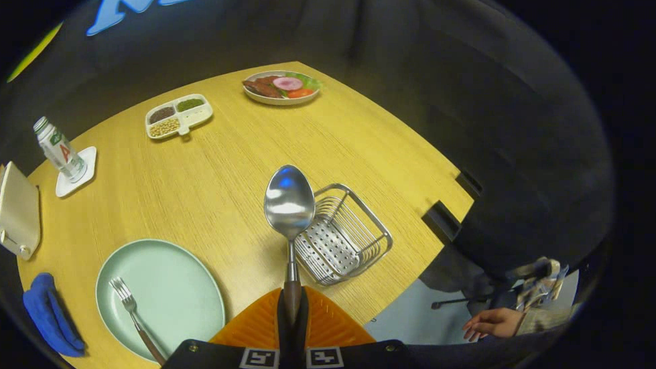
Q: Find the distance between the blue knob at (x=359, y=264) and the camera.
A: I don't see the blue knob anywhere in the frame.
Q: Pick the nearer of the spot at (x=216, y=167) and the pale green plate at (x=177, y=290).
A: That's the pale green plate at (x=177, y=290).
Q: how far away is the spot at (x=153, y=319) from the camera in this shot
A: The depth is 155 millimeters.
Q: Where in the image do you see the table, and how far from the camera (in millimeters)?
A: (x=237, y=163), 369 millimeters
